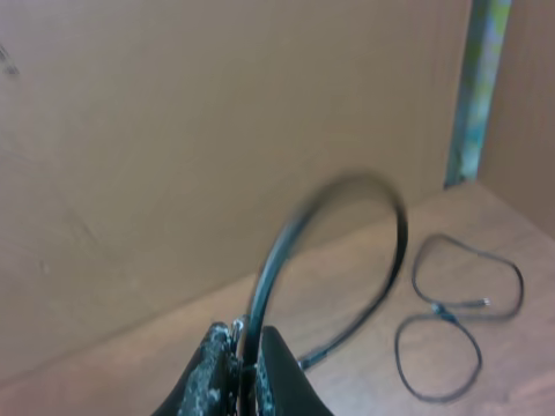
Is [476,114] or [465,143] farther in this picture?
[465,143]

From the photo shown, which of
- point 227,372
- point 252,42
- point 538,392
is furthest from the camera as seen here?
point 538,392

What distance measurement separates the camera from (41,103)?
0.448 m

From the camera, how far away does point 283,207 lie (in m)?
0.703

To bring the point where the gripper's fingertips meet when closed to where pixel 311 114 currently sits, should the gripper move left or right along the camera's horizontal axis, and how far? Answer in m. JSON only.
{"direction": "right", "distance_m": 0.060}

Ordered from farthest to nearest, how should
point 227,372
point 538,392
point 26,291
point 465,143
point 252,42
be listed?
1. point 465,143
2. point 26,291
3. point 538,392
4. point 252,42
5. point 227,372

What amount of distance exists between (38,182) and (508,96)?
760 mm

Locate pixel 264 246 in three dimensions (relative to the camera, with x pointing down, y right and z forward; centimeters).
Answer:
(7.7, -2.8, 75.1)

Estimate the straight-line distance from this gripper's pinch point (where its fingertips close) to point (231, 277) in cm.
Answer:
69.4

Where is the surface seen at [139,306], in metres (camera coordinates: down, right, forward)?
(0.198, -0.277, 0.732)

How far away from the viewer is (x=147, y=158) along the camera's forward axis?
0.545m

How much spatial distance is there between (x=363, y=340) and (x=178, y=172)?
41.4 centimetres

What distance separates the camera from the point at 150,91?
0.488 meters

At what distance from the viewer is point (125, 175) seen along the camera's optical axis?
0.549 m

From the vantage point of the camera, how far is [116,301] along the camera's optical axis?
0.700 metres

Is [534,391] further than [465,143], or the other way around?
[465,143]

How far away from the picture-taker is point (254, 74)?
1.714 feet

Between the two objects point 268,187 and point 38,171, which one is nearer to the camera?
point 38,171

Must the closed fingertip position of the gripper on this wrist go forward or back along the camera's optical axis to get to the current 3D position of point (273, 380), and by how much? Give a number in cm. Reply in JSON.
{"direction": "back", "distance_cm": 2.9}

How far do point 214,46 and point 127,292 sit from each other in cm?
47.8

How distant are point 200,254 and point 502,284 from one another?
53.0 centimetres

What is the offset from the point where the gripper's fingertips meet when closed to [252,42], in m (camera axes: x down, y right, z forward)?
(-0.254, -0.027, 0.398)

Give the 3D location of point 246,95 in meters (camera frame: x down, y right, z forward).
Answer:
(-0.162, -0.045, 0.538)

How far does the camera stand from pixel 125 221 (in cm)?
60.1

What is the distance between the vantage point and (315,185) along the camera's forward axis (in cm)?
69.6

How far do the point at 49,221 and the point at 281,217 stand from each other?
15.53 inches

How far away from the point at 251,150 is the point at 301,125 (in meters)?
0.089
